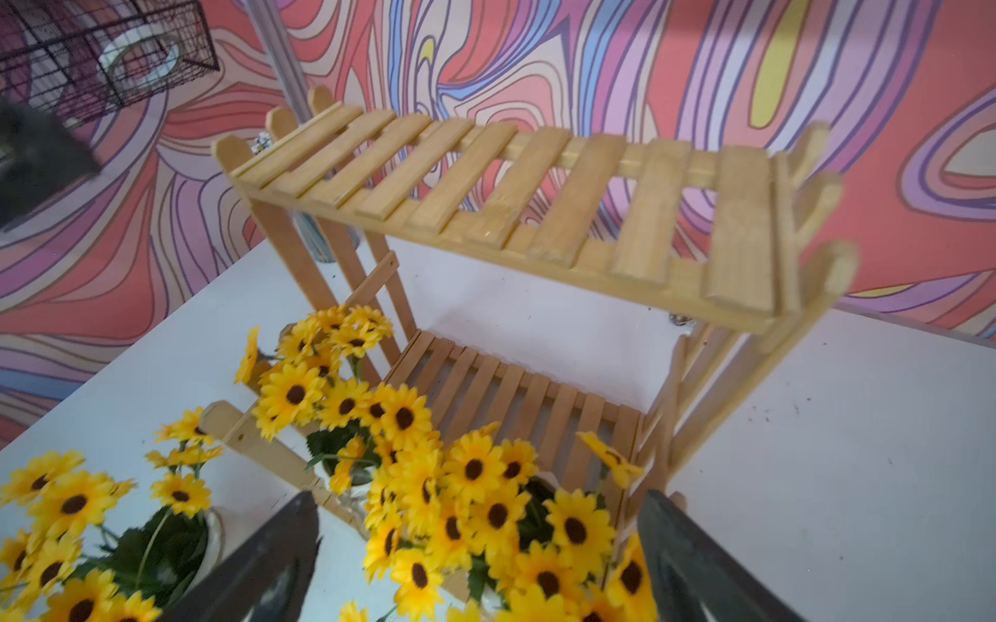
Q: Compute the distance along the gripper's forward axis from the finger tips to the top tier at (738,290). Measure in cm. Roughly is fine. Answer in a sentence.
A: To be level with the top tier at (738,290), the gripper must still advance 5 centimetres.
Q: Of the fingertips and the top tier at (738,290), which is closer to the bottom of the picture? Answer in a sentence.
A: The fingertips are closer to the bottom edge than the top tier at (738,290).
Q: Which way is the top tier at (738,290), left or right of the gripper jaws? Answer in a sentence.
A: The top tier at (738,290) is positioned to the gripper's right.
